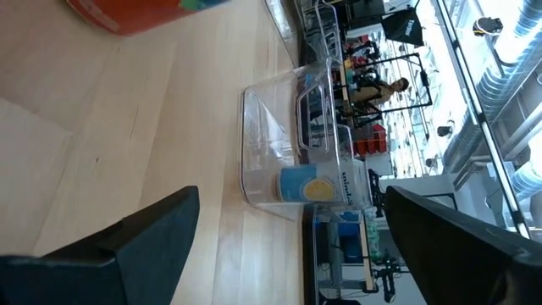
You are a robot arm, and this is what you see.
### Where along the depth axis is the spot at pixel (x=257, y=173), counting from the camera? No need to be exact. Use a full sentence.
In this image, the depth of the spot at pixel (x=257, y=173) is roughly 31 centimeters.

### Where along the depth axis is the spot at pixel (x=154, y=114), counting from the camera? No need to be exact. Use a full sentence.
In this image, the depth of the spot at pixel (x=154, y=114) is roughly 19 centimeters.

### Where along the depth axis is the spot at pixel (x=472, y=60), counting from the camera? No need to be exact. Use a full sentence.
In this image, the depth of the spot at pixel (x=472, y=60) is roughly 352 centimeters.

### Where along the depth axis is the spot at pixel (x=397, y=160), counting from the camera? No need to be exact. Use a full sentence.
In this image, the depth of the spot at pixel (x=397, y=160) is roughly 402 centimeters.

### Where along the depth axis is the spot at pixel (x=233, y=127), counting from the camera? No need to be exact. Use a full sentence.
In this image, the depth of the spot at pixel (x=233, y=127) is roughly 29 centimeters.

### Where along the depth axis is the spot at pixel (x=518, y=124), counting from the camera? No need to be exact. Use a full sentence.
In this image, the depth of the spot at pixel (x=518, y=124) is roughly 326 centimeters.

